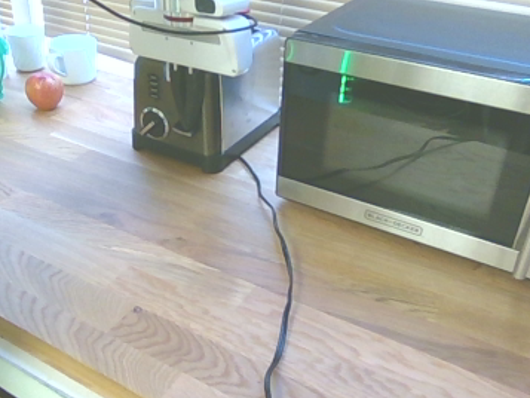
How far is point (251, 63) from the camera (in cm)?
77.5
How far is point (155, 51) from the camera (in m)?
0.842
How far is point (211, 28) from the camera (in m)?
0.766
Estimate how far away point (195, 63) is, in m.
0.804
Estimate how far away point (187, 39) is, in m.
0.797
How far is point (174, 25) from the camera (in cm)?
80.7
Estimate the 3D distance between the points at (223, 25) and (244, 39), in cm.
3.2
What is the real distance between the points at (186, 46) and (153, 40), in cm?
6.1
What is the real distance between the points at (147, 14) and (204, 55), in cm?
10.9
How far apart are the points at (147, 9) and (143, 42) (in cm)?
4.9
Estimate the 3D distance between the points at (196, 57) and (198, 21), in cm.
5.4
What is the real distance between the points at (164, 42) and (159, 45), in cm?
1.0
